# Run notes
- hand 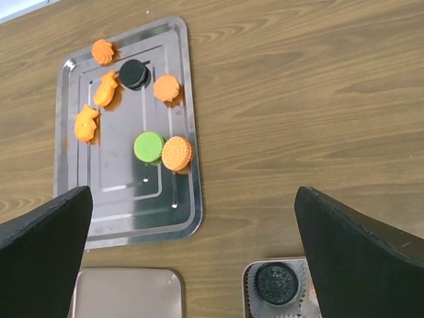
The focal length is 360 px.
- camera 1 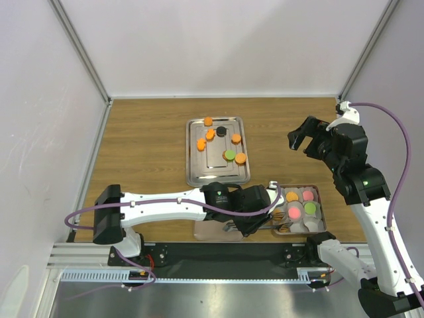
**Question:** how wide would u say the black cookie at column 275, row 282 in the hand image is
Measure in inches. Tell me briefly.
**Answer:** Roughly 1.9 inches.

